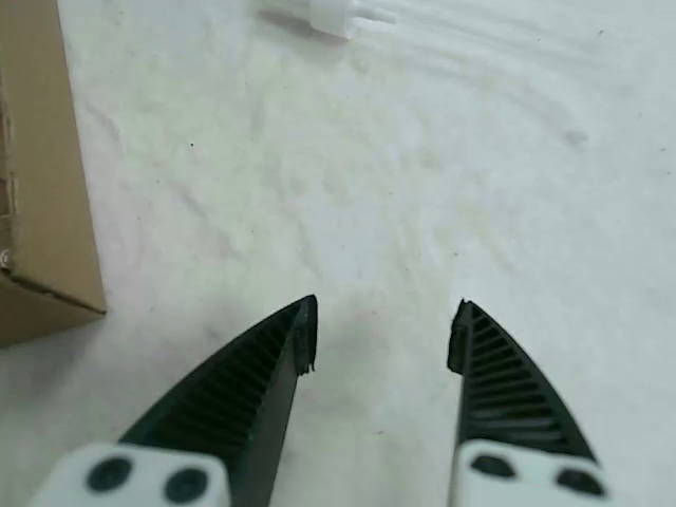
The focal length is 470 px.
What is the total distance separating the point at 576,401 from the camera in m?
0.191

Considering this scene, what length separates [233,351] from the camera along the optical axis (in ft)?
0.359

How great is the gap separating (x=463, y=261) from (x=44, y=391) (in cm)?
17.7

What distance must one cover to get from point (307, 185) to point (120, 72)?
11.6cm

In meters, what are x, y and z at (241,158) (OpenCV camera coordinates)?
(-0.050, -0.045, 0.227)

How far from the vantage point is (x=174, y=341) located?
194 millimetres

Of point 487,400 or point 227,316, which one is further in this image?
point 227,316

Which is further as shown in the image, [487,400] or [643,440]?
[643,440]

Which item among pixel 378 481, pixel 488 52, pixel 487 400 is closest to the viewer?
pixel 487 400

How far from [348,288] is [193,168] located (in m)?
0.094

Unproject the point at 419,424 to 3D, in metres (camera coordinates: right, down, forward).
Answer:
(0.029, 0.066, 0.186)

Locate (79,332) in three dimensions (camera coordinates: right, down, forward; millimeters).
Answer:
(-108, 32, 194)

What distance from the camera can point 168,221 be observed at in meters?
0.215

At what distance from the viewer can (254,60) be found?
0.806 ft

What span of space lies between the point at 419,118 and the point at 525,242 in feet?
0.257

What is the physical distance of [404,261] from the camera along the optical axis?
0.687 ft

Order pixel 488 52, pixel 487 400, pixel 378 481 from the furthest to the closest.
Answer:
1. pixel 488 52
2. pixel 378 481
3. pixel 487 400

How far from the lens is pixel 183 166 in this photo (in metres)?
0.225

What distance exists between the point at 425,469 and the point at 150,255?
14.4 cm

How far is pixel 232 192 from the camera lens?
0.220 meters

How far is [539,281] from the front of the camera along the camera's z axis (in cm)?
20.8

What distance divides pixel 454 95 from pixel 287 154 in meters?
0.090

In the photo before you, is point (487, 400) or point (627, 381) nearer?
point (487, 400)
